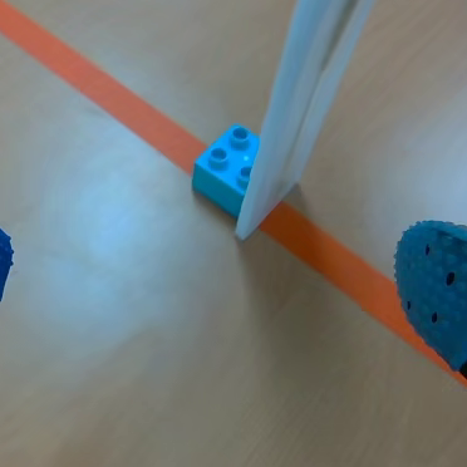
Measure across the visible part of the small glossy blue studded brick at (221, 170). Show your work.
Actual size ≈ 3.6 cm
Edges: (213, 202), (234, 124)
Size in pixels = √((234 − 213)² + (202 − 124)²) = 81 px
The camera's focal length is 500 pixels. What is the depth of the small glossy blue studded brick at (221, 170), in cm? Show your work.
Distance from the camera = focal length × actual size ÷ size in pixels = 500 × 3.6 ÷ 81 = 22.2 cm
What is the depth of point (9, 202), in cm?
21.9
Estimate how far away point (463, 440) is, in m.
0.181
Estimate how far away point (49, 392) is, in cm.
18.3
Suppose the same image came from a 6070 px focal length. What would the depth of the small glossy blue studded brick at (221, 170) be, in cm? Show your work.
Distance from the camera = focal length × actual size ÷ size in pixels = 6070 × 3.6 ÷ 81 = 269.8 cm
